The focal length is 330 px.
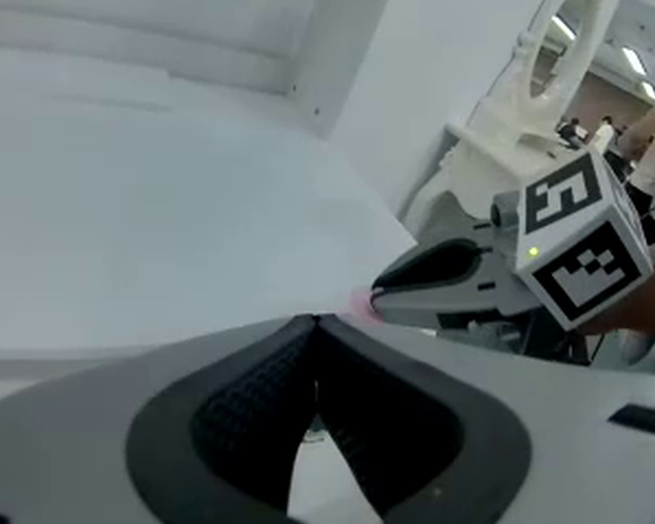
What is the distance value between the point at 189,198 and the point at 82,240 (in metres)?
0.128

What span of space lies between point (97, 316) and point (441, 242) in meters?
0.278

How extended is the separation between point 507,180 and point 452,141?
312 mm

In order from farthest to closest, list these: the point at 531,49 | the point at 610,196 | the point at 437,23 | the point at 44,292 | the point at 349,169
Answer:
the point at 531,49, the point at 437,23, the point at 349,169, the point at 44,292, the point at 610,196

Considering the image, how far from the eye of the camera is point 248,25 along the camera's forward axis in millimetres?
566

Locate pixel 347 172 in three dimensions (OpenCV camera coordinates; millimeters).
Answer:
(35, -151, 551)

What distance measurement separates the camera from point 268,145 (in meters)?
0.513

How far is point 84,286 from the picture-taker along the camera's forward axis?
238mm

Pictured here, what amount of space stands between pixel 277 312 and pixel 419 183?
3.826ft

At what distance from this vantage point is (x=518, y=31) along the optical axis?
94.6cm

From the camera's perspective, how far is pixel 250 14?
21.65 inches

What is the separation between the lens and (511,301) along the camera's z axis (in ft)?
0.688

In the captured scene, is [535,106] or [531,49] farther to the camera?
[535,106]

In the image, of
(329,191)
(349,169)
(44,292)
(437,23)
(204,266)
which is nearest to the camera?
(44,292)

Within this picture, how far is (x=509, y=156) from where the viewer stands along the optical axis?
1082 mm

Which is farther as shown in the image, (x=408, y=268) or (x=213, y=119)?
(x=213, y=119)

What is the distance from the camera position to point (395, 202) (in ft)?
4.440

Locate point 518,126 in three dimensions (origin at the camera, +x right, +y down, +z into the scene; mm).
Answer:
(773, -495, 1144)

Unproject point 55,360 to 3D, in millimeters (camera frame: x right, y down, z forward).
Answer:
(-186, 83, 202)

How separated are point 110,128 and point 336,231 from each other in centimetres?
34.0

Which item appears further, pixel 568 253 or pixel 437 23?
pixel 437 23

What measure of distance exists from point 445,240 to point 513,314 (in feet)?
0.278

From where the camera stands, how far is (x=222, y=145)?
460mm
